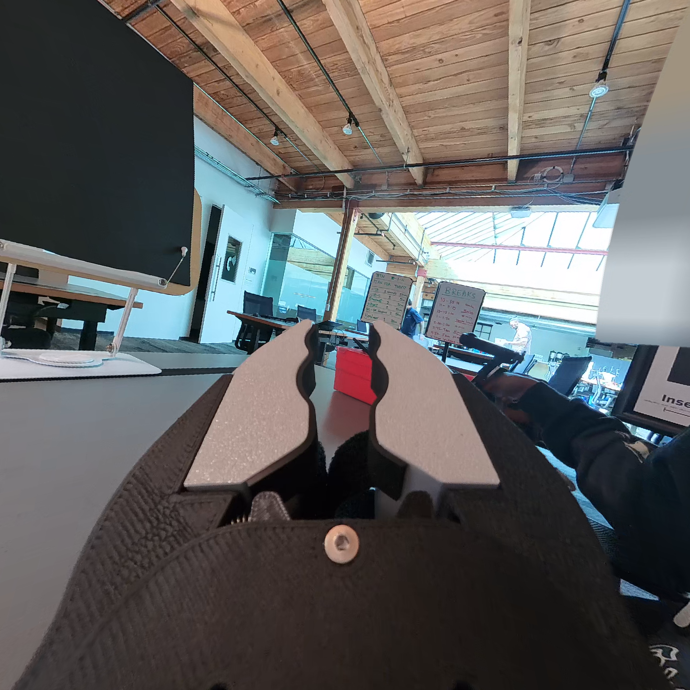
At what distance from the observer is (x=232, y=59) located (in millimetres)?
2846

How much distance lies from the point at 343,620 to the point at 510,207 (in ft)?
15.93

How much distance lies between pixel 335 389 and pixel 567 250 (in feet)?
19.24

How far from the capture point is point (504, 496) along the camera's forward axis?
0.06m

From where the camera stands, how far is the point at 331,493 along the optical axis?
89 mm

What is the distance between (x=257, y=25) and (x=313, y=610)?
13.791ft

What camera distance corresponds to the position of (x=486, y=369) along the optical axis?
1.998 ft

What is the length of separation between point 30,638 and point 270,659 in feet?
0.55

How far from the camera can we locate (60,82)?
1.377ft

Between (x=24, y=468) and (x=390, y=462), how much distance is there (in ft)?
0.98

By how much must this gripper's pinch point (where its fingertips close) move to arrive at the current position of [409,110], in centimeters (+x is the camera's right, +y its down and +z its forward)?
(76.0, -273.2, 324.7)

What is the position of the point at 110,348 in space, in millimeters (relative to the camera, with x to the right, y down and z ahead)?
(-431, 7, 533)

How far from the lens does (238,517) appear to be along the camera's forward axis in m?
0.06

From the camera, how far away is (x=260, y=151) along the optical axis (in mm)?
4768

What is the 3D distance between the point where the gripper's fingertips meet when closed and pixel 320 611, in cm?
11.2

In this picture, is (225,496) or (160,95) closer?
(225,496)

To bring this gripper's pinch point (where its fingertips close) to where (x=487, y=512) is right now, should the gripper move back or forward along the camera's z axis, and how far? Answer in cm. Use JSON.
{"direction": "back", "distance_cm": 8.6}

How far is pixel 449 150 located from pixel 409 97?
1.01 meters

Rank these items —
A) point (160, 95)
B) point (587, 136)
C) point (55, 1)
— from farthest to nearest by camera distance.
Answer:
point (587, 136), point (160, 95), point (55, 1)

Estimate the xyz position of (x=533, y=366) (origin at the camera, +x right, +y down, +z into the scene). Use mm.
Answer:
(2827, 326, 4343)

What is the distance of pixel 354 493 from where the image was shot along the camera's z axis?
0.281 feet

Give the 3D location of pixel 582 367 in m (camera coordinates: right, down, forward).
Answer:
(1.563, 0.148, 1.910)

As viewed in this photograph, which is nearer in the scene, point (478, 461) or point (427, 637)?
point (427, 637)

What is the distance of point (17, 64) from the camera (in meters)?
0.38

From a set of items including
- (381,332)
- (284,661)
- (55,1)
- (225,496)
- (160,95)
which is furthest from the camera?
(160,95)

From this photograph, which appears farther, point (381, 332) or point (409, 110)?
point (409, 110)

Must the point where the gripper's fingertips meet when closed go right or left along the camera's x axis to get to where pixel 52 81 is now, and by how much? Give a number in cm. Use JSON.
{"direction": "left", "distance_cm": 41.5}
